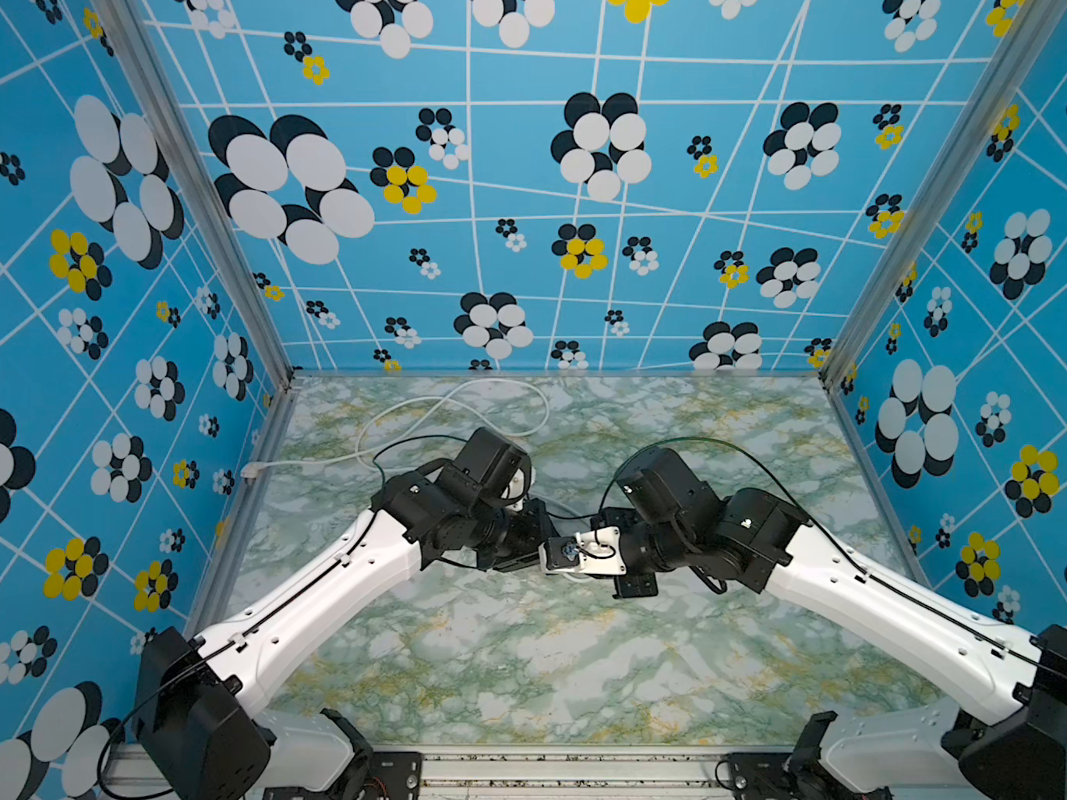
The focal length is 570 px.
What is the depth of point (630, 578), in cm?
63.7
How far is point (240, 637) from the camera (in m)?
0.425
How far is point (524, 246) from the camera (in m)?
1.047
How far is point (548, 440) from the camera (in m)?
1.120
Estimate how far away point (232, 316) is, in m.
1.076
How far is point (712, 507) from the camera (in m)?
0.564
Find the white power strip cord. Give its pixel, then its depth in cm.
(249, 471), 107.9 cm
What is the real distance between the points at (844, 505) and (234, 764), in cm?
99.7
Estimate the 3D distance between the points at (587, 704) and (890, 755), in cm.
38.3
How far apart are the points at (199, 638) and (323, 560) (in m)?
0.102
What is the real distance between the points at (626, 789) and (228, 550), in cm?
75.7
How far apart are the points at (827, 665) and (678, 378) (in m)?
0.601
